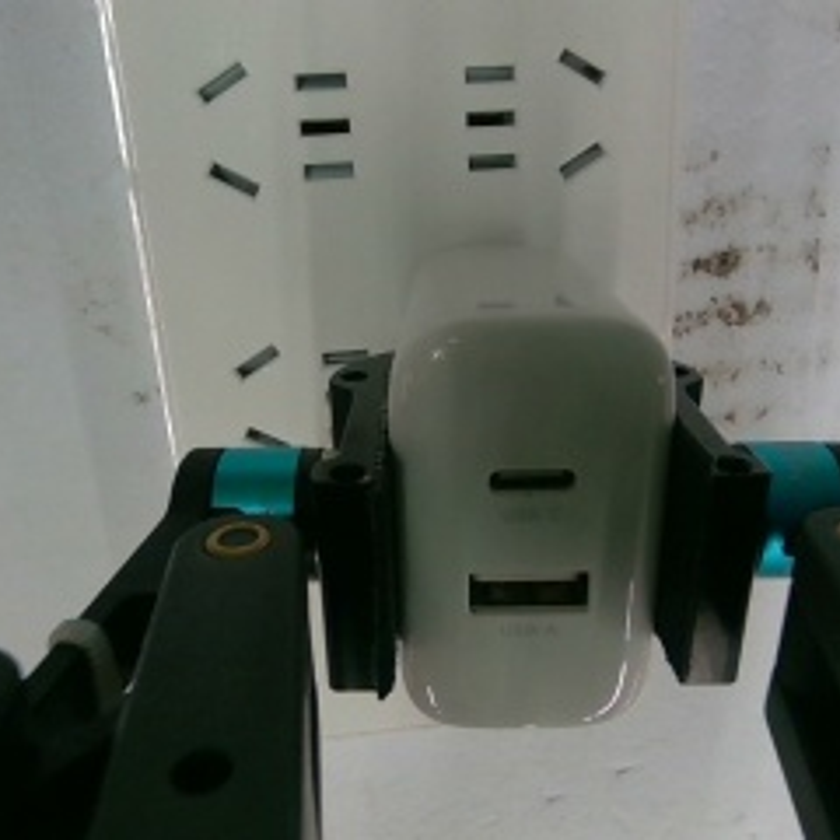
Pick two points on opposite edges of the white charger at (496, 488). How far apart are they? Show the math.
True size: about 3.0 cm
Opposite edges: (400, 488), (663, 488)
Size in pixels = 663 - 400 = 263 px
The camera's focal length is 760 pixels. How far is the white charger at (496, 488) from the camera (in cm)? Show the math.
Depth = focal length * true size / size in pixels = 760 * 3.0 / 263 = 8.7 cm
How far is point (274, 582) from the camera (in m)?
0.07
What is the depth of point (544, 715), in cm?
9.4
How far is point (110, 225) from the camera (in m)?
0.14
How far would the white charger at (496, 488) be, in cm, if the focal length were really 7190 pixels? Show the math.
Depth = focal length * true size / size in pixels = 7190 * 3.0 / 263 = 82.0 cm
